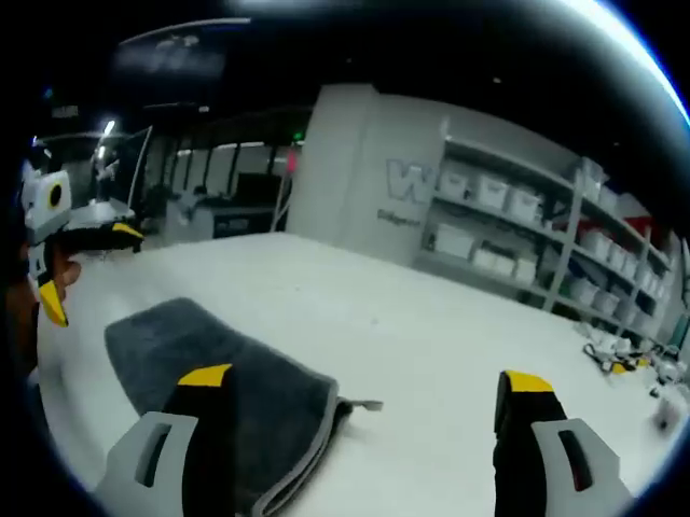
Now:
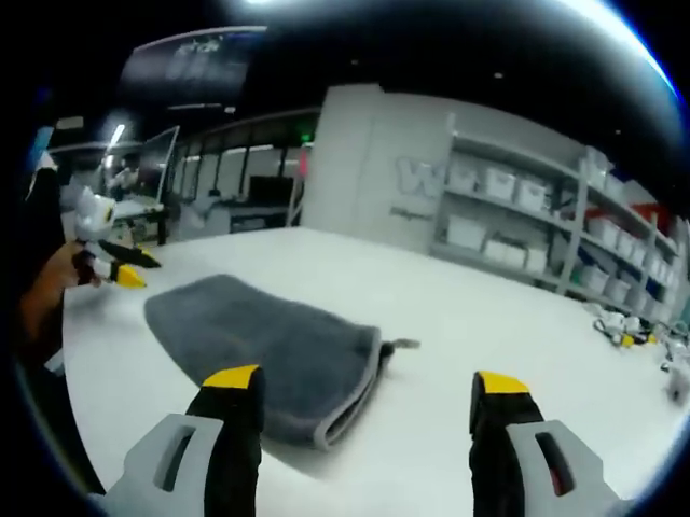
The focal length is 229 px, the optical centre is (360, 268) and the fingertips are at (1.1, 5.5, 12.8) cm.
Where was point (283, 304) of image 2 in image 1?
[238, 342]
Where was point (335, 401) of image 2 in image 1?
[279, 471]
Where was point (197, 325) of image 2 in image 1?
[151, 362]
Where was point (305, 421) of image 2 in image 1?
[246, 492]
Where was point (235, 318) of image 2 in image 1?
[187, 356]
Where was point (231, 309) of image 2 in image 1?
[184, 346]
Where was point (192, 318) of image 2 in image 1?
[146, 353]
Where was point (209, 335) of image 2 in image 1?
[161, 374]
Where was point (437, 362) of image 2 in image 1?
[406, 409]
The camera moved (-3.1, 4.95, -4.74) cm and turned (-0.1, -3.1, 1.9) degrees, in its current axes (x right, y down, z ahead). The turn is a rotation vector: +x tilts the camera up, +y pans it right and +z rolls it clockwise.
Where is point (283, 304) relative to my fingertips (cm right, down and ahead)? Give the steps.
Same point in image 1: (238, 342)
Lens distortion: too large to triangulate
Estimated depth ≈ 32.0 cm
Right of the camera ≈ -11.3 cm
Down from the camera ≈ 5.3 cm
Offset = (right, down, depth) - fingertips = (-11.3, 5.3, 32.0) - (1.1, 5.5, 12.8) = (-12.4, -0.2, 19.2) cm
Between the fingers? no
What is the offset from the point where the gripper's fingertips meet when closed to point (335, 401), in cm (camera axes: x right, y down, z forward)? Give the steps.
Same point in image 1: (279, 471)
Lens distortion: too large to triangulate
Estimated depth ≈ 16.7 cm
Right of the camera ≈ -2.0 cm
Down from the camera ≈ 11.1 cm
Offset = (right, down, depth) - fingertips = (-2.0, 11.1, 16.7) - (1.1, 5.5, 12.8) = (-3.1, 5.6, 3.9) cm
Between the fingers? no
